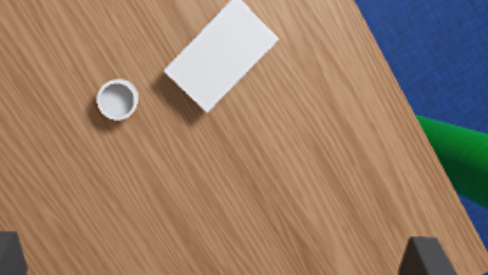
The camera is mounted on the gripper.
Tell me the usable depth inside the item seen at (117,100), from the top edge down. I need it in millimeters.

14 millimetres.

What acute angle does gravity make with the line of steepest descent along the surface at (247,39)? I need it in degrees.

90°.

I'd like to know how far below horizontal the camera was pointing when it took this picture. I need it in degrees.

78°.

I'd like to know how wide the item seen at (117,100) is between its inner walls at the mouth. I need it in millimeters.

27 millimetres.

